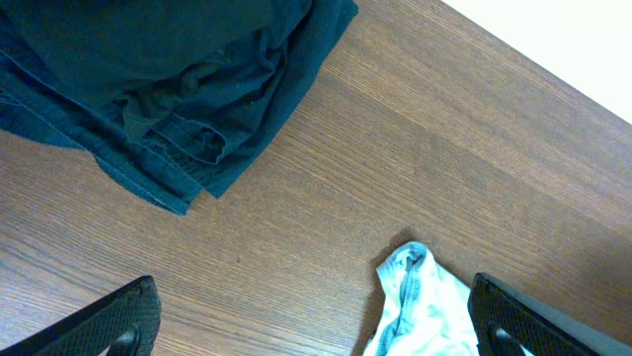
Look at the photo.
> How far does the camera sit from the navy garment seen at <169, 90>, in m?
0.250 meters
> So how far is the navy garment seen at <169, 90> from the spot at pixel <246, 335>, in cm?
21.9 centimeters
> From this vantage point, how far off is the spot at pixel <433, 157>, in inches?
13.7 inches
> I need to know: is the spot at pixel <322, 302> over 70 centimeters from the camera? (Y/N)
N
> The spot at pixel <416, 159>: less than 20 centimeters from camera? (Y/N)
N
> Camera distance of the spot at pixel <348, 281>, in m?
0.314 meters
